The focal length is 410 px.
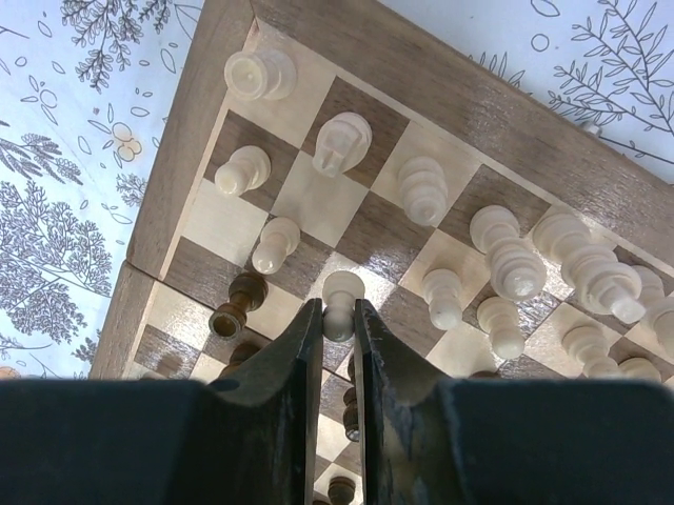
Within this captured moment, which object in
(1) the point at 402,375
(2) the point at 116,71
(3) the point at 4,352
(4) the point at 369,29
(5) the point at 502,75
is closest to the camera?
(1) the point at 402,375

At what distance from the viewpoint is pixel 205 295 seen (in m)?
0.193

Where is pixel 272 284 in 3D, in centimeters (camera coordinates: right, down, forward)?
(-3.1, 1.2, 18.5)

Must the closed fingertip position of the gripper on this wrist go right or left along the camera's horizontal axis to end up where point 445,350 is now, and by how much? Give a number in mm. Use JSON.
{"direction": "right", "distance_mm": 49}

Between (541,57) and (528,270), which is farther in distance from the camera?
(541,57)

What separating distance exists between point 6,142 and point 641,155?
11.43 inches

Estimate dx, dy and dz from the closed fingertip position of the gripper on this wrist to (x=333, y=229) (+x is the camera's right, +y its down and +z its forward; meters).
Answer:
(-0.001, -0.030, 0.020)

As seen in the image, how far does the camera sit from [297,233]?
0.169 m

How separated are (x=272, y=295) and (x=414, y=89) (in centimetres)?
10.4

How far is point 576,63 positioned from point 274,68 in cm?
11.3

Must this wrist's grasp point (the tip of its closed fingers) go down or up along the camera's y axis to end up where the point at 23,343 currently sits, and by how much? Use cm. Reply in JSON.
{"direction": "down", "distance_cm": 3.7}

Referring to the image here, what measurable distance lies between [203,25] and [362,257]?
0.104 m

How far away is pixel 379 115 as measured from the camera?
14.8 cm

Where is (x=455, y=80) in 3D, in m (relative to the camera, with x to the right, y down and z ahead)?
(0.039, -0.060, 0.140)

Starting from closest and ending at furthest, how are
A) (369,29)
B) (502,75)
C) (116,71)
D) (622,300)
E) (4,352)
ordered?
(622,300) < (369,29) < (502,75) < (116,71) < (4,352)

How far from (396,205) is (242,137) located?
0.214ft

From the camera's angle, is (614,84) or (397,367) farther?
(614,84)

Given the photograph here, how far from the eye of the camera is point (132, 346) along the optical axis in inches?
8.46

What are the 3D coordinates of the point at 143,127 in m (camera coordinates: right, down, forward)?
(-0.091, -0.060, 0.190)

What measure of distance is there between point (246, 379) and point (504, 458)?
5.8 cm

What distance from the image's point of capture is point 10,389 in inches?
1.30

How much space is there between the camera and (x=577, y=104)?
0.522 ft

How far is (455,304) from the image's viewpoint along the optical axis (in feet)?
0.492

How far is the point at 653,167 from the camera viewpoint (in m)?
0.165

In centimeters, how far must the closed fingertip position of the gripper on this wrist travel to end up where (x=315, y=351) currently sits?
4.2

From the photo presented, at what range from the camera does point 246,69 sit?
0.391ft

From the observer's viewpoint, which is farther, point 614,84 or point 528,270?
point 614,84
